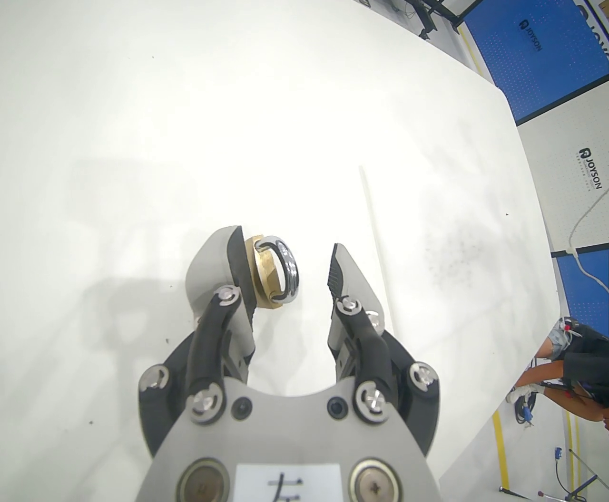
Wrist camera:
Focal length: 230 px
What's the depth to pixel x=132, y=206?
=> Around 13 cm
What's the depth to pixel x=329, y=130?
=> Around 22 cm
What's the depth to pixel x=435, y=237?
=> Around 27 cm
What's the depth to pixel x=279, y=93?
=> Around 20 cm
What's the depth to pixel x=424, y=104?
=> Around 31 cm
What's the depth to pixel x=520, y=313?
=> Around 37 cm
